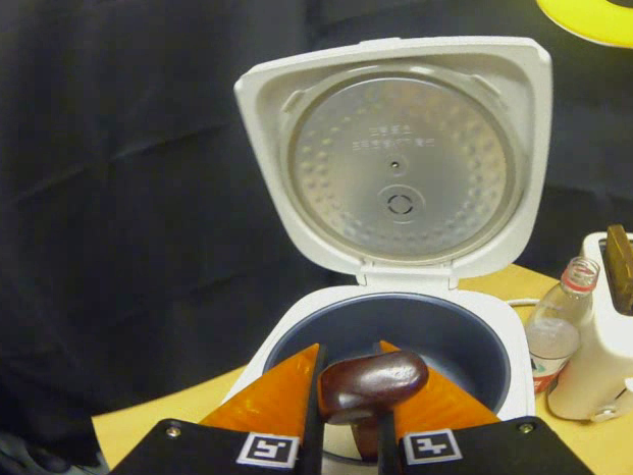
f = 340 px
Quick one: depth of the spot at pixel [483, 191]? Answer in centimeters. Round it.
23 cm
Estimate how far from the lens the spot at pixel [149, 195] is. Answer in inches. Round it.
33 in
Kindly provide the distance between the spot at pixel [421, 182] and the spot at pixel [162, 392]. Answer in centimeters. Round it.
103 cm
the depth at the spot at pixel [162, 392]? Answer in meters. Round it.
0.84 m
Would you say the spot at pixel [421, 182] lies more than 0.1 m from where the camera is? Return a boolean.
true
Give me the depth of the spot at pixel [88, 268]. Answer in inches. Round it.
30 in
